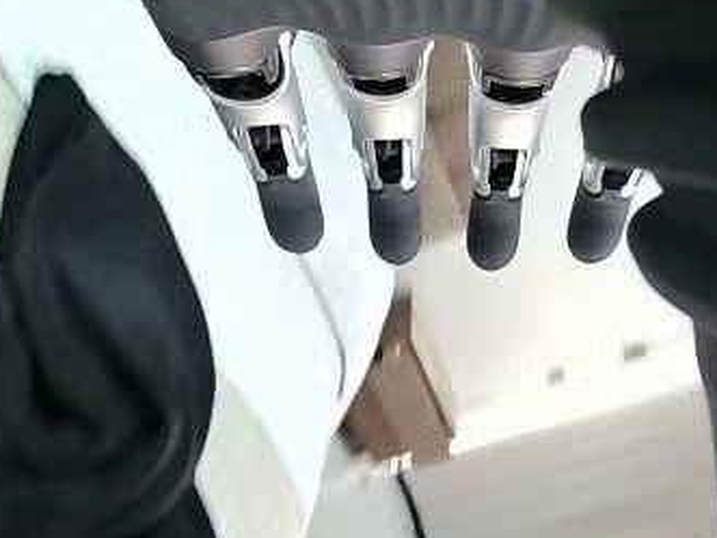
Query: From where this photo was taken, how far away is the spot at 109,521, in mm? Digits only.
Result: 374
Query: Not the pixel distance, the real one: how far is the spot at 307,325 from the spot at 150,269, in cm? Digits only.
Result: 42.8
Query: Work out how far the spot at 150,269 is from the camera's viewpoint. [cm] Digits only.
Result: 51.8
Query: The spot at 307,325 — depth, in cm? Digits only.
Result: 93.2
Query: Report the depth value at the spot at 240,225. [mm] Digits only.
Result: 809
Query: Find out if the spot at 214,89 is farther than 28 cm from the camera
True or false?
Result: False
